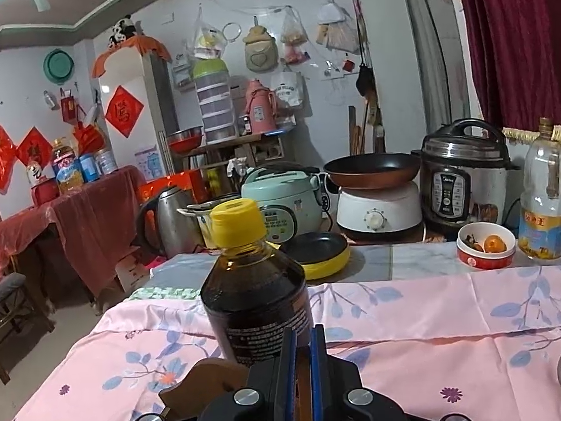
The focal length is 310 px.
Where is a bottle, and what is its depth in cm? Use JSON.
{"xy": [254, 290], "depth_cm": 19.0}
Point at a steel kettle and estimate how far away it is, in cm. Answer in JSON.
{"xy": [179, 233], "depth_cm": 89.5}
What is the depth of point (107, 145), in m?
2.281
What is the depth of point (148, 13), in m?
1.835
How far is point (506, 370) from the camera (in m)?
0.311
